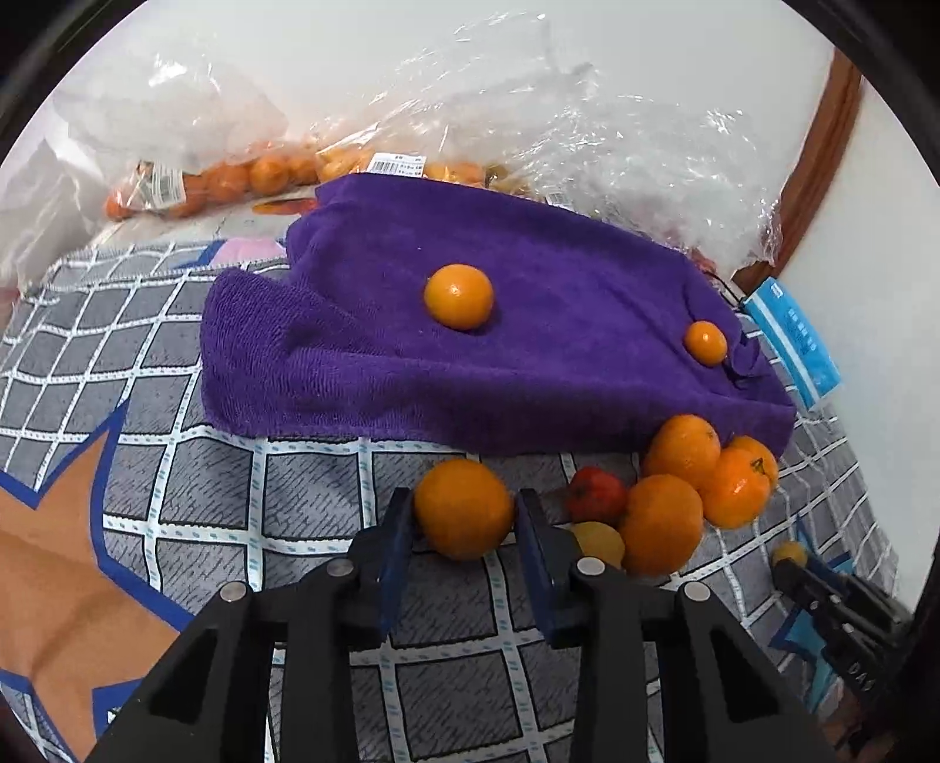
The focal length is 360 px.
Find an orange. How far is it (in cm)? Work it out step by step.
Pixel: (462, 502)
Edge pixels: (439, 463), (487, 551)
Size in the image = sqrt((487 - 439)^2 + (551 - 463)^2) = 100 px
Actual size: about 3.2 cm
Depth = focal length * actual size / size in the image = 360 * 3.2 / 100 = 11.5 cm
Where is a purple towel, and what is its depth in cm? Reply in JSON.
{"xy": [579, 361], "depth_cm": 19.4}
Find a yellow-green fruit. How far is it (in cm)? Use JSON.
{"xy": [598, 539], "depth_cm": 11.1}
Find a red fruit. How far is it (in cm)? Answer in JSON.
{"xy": [595, 496], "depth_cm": 12.4}
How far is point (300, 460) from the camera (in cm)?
12.3
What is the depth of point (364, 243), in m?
0.19
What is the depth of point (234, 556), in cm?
9.1
